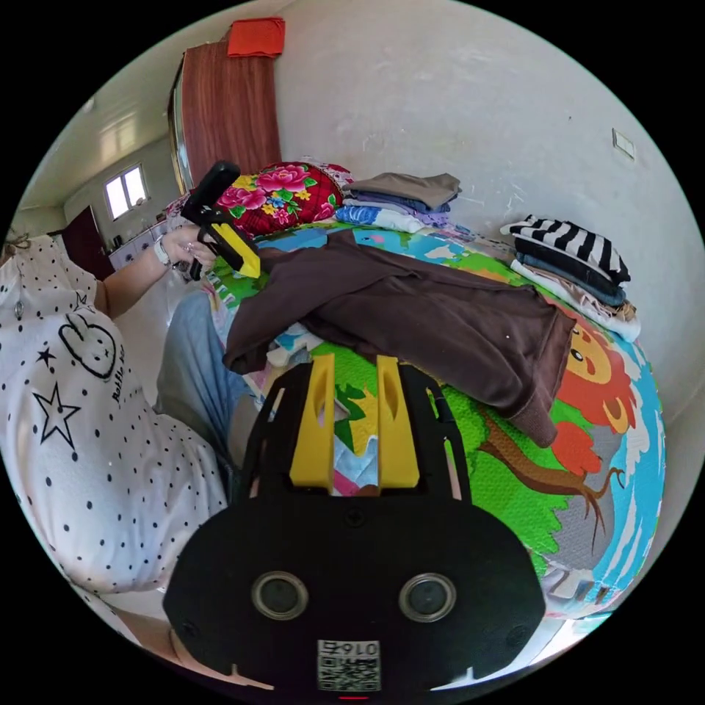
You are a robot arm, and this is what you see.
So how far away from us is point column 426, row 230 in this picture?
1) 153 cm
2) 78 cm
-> 2
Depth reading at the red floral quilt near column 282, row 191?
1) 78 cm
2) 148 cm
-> 1
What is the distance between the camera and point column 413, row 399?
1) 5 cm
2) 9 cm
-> 2
